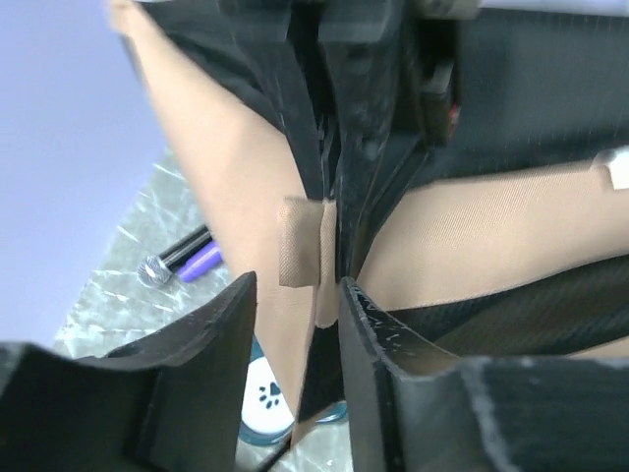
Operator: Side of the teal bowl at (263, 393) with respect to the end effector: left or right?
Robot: left
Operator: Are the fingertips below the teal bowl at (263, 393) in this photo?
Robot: no
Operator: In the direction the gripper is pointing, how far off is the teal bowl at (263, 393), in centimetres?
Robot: 8.1
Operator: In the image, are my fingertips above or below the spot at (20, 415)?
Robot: above
